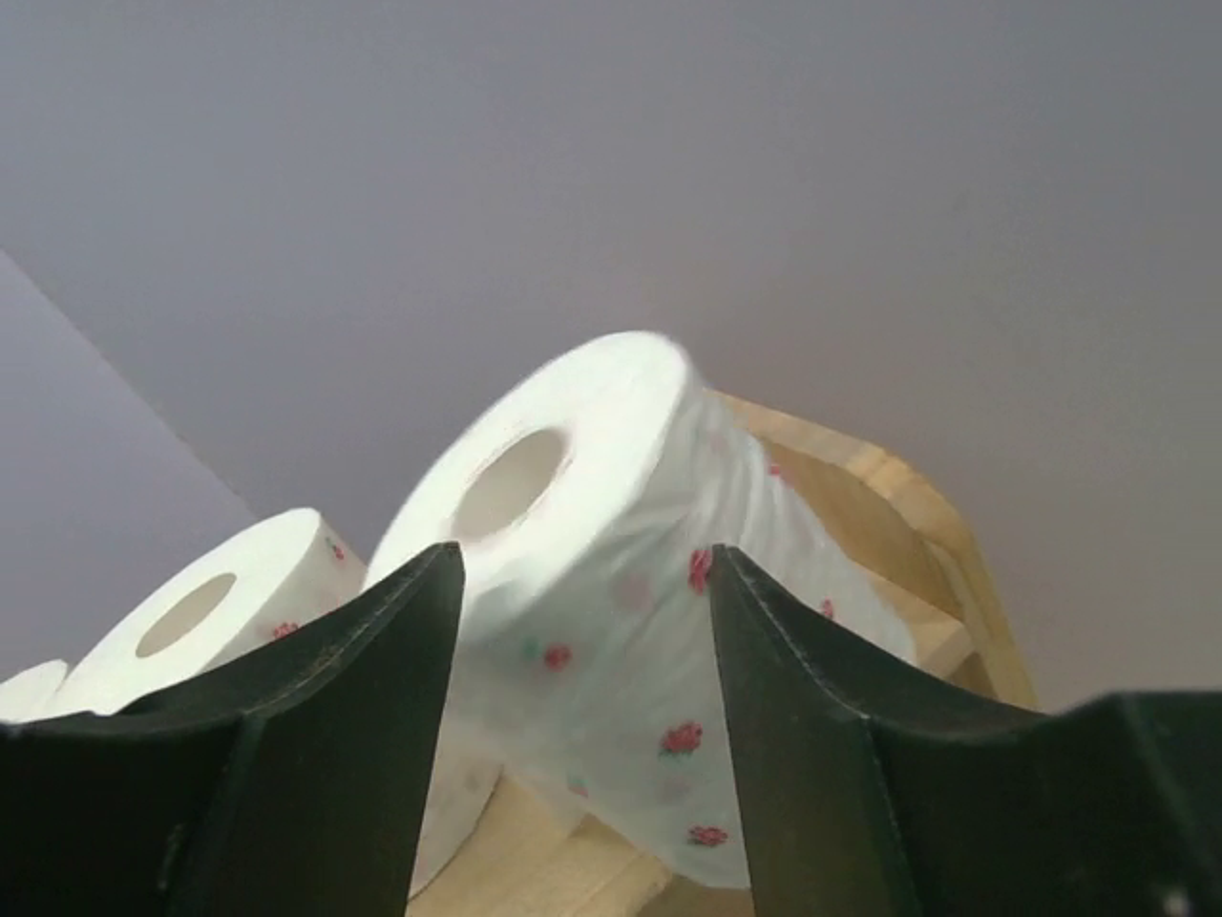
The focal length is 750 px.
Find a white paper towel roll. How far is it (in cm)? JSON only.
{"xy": [287, 572], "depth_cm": 23.2}
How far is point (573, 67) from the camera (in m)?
0.34
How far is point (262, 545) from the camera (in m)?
0.27
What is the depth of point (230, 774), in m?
0.06
